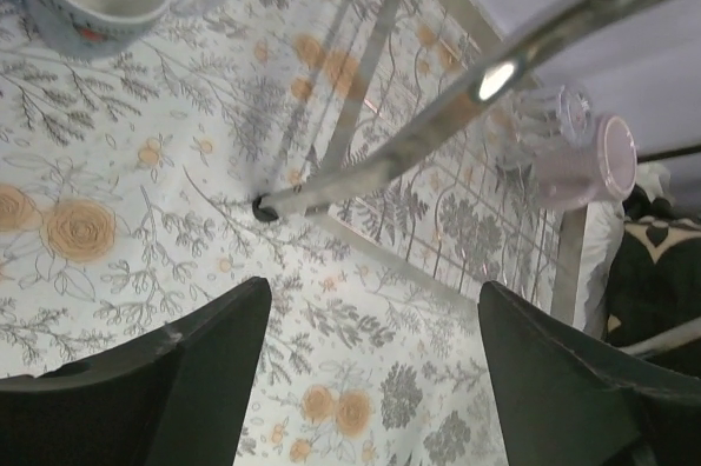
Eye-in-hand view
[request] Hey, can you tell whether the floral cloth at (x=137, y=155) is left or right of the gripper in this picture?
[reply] left
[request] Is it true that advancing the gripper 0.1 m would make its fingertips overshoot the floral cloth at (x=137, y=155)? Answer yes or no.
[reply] No
